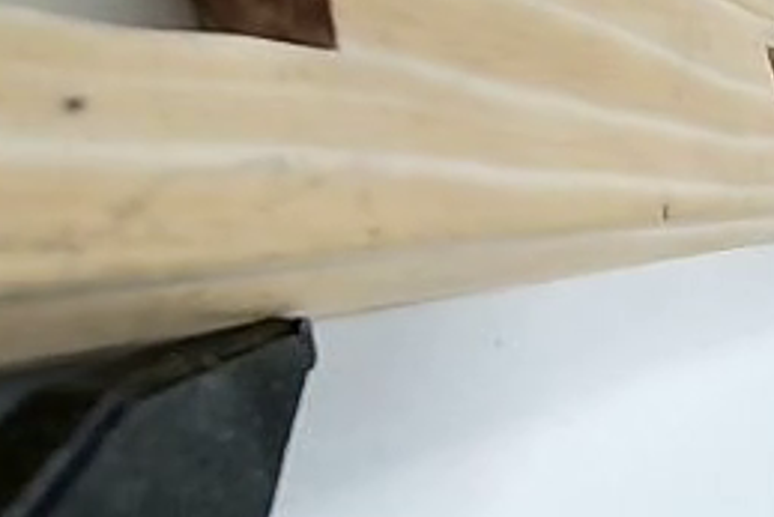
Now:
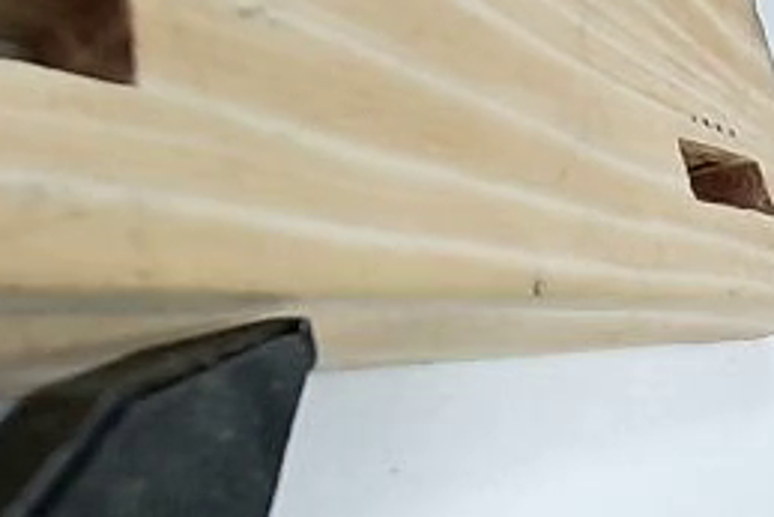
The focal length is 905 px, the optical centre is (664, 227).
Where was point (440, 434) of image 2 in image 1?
[534, 313]
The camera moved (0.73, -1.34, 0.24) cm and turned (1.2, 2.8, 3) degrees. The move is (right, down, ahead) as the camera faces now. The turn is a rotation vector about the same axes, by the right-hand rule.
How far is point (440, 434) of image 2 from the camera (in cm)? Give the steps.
Same point in image 1: (534, 313)
Lens distortion: small
With the camera's turn undone = (534, 313) rotated by (-1.2, -2.8, -3) degrees = (493, 341)
Shift in y = 341 - 434 = -93 px
Pixels from centre = 341 - 227 = 114 px
Depth = (focal length × move down - pixels from centre × move ahead) / shift = (905 × (-1.34) - 114 × 0.24) / (-93) = (-1212.7 - 27.36) / (-93) = -1240.06 / (-93) = 13.3 cm
